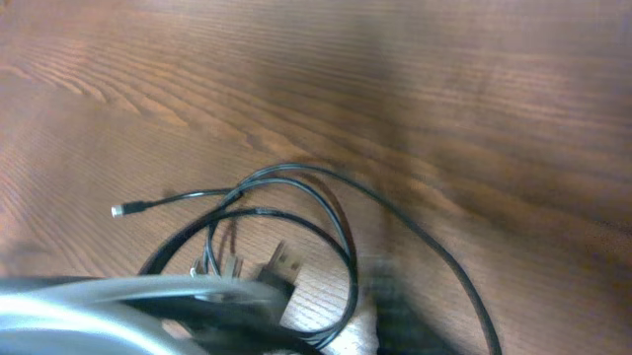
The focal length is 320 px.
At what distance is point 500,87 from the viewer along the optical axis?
0.23m

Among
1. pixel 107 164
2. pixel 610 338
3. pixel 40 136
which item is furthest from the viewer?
pixel 40 136

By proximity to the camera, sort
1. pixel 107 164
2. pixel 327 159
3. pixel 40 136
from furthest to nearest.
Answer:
1. pixel 40 136
2. pixel 107 164
3. pixel 327 159

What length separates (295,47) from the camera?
313mm

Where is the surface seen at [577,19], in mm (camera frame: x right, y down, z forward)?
(185, -110, 222)

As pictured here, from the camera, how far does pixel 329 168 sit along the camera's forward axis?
0.841 feet

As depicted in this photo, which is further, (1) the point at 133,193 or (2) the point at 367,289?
(1) the point at 133,193

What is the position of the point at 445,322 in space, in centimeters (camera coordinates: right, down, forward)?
(8.0, 8.9, 19.3)

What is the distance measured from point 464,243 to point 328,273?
0.09 meters

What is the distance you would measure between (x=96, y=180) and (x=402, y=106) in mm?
340

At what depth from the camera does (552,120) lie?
0.21 m

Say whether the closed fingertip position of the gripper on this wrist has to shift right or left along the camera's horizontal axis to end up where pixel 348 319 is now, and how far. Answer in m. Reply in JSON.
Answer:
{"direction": "right", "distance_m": 0.024}

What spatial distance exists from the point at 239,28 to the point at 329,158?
0.661 feet

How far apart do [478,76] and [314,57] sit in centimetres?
14.2

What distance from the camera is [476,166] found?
0.21 metres

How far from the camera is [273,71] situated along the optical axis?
314 mm

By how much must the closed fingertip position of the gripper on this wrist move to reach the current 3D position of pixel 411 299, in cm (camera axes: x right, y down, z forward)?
(6.3, 4.4, 10.9)

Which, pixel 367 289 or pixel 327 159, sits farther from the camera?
pixel 327 159

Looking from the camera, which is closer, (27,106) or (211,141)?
(211,141)

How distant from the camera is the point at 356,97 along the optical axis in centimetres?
26.8

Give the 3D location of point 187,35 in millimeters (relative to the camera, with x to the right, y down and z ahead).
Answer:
(-153, -171, 387)

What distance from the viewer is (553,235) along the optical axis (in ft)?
0.61

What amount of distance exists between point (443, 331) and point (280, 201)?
14.6cm

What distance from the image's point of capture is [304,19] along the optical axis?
1.053 ft

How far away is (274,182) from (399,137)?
0.355 feet

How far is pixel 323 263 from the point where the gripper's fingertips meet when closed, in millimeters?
141

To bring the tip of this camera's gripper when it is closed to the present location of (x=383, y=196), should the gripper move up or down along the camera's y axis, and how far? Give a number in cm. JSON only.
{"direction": "up", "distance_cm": 2.0}
